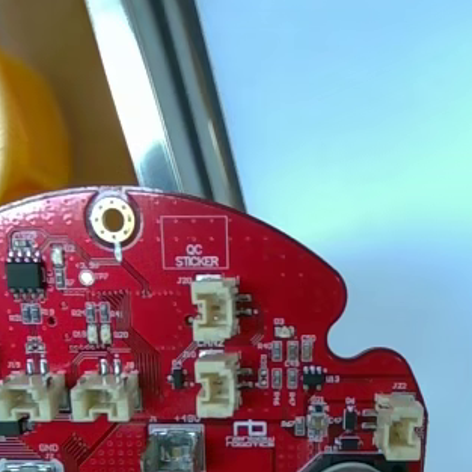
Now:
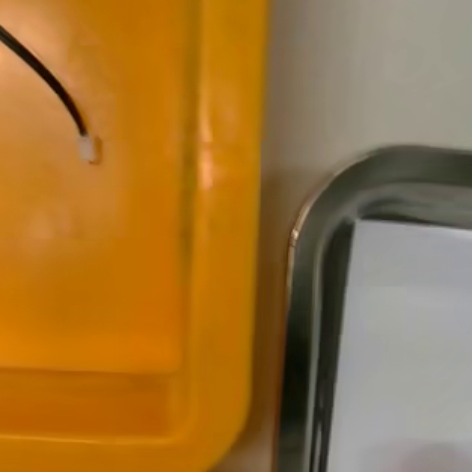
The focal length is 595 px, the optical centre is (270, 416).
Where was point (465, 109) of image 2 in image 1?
out of view
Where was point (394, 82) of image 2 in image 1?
out of view
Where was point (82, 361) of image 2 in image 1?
out of view
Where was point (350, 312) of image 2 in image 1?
[204, 12]
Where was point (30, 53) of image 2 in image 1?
out of view
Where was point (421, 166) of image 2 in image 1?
out of view
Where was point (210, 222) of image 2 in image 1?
out of view
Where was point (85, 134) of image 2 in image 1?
out of view
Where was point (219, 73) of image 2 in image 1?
out of view
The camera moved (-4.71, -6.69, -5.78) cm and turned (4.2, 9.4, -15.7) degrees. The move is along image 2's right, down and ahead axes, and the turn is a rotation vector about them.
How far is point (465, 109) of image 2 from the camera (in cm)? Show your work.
Match in image 1: out of view, so can't triangulate
Depth ≈ 21.6 cm
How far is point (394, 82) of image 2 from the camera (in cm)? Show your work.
Match in image 1: out of view, so can't triangulate
Depth ≈ 21.1 cm
